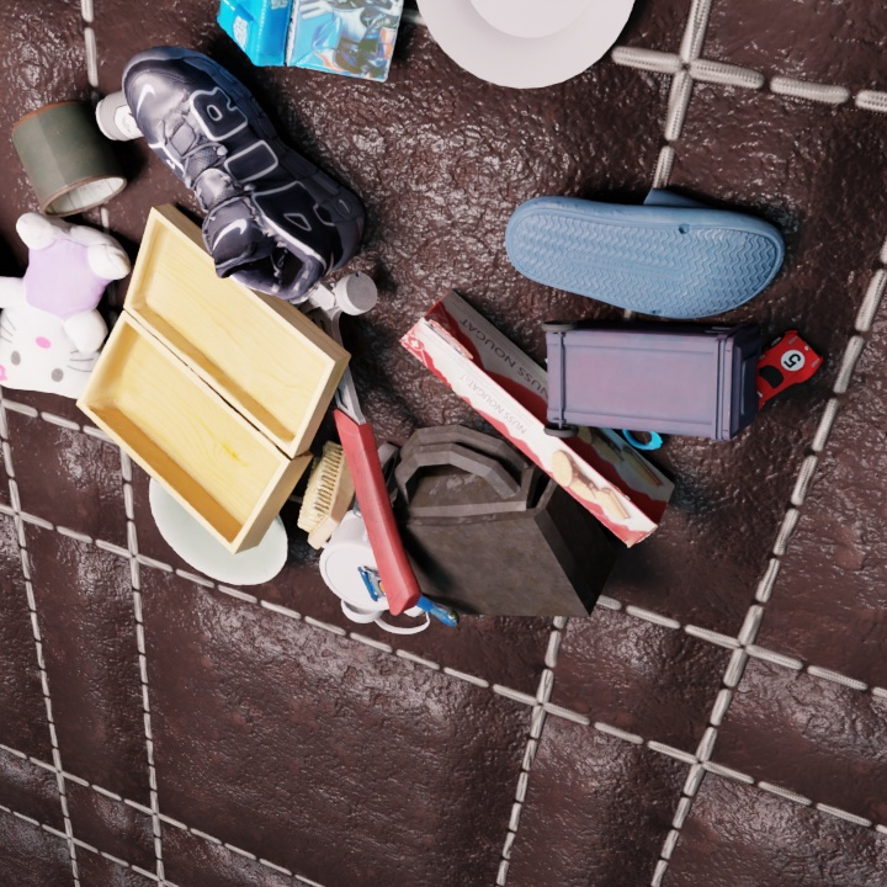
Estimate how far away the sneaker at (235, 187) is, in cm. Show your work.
Edge pixels: (123, 73), (328, 274)
Physical size across the view ≈ 24.1 cm
Size in the image = √((328 - 123)² + (274 - 73)²) = 287 px
Focal length ≈ 1130 px
Distance from the camera = focal length × physical size / size in the image = 1130 × 24.1 / 287 = 94.9 cm
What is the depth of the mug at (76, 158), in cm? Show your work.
Edge pixels: (45, 105), (89, 210)
Physical size across the view ≈ 10.7 cm
Size in the image = √((89 - 45)² + (210 - 105)²) = 114 px
Distance from the camera = focal length × physical size / size in the image = 1130 × 10.7 / 114 = 106.1 cm
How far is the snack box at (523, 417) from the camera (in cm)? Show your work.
Edge pixels: (424, 314), (659, 522)
Physical size across the view ≈ 27.8 cm
Size in the image = √((659 - 424)² + (522 - 314)²) = 314 px
Distance from the camera = focal length × physical size / size in the image = 1130 × 27.8 / 314 = 100.0 cm
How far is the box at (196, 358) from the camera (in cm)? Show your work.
Edge pixels: (157, 207), (240, 550)
Physical size across the view ≈ 34.7 cm
Size in the image = √((240 - 157)² + (550 - 207)²) = 353 px
Distance from the camera = focal length × physical size / size in the image = 1130 × 34.7 / 353 = 111.1 cm
